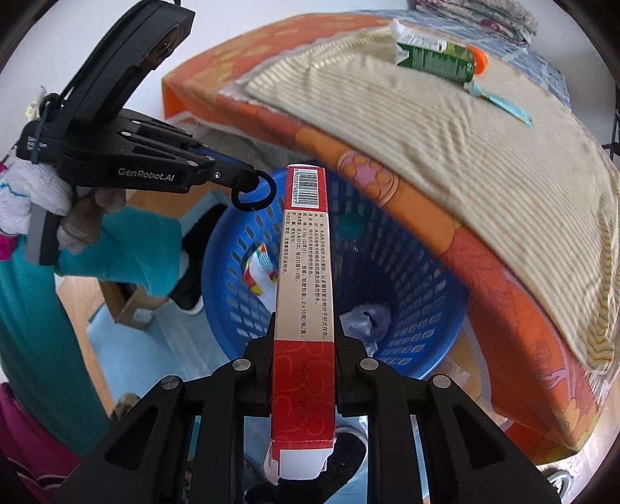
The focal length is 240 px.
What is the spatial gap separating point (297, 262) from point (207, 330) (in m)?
0.437

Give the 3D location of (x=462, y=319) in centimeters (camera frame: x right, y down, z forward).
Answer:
(13.1, 5.1, 16.3)

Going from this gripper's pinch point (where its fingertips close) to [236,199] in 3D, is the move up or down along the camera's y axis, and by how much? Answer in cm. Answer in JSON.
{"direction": "up", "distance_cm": 7.9}

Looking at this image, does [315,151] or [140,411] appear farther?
[315,151]

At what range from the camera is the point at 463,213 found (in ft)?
0.456

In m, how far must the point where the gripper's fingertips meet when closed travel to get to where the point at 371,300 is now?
0.306

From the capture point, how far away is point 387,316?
15.08 inches

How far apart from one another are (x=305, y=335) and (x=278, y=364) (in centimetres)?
1.4

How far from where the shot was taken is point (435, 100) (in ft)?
0.606

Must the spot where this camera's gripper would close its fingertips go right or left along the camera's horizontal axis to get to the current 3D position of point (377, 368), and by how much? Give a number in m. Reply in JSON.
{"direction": "right", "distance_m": 0.024}

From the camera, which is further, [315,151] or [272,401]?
[315,151]

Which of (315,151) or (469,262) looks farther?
(315,151)

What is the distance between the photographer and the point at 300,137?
0.651 ft

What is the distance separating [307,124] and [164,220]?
1.032ft

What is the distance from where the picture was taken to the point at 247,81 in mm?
267

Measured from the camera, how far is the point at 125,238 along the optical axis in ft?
1.016

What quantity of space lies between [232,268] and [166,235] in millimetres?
206

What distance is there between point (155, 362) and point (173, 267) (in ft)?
0.849

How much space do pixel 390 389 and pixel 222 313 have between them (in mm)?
175

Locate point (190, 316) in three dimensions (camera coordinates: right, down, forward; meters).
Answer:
(-0.253, 0.130, 0.472)

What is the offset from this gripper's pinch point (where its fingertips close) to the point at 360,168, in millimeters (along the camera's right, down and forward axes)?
(42, -105, 43)

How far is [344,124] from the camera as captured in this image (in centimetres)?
19.0

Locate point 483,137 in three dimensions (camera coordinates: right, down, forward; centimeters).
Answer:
(17.0, -11.4, 15.8)

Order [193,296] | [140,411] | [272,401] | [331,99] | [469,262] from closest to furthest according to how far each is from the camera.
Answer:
[140,411] → [272,401] → [469,262] → [331,99] → [193,296]

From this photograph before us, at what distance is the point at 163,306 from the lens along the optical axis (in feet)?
1.607

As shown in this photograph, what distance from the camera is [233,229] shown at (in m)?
0.248

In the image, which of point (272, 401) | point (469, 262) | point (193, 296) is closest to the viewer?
point (272, 401)
